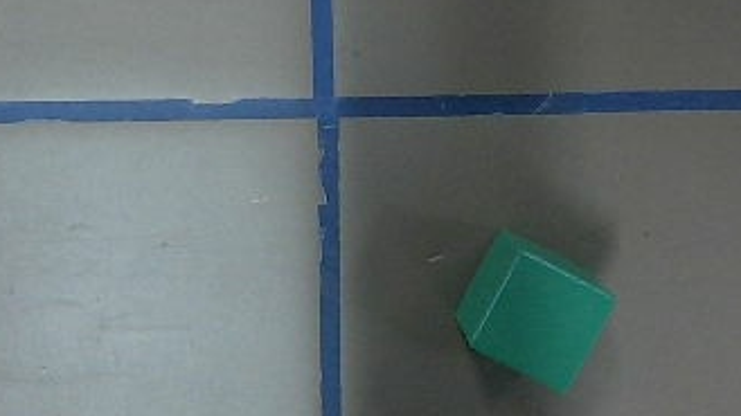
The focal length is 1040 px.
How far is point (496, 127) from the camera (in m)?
0.496
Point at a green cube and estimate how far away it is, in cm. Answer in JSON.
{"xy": [534, 311], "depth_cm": 45.6}
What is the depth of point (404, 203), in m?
0.499
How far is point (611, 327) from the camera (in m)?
0.509
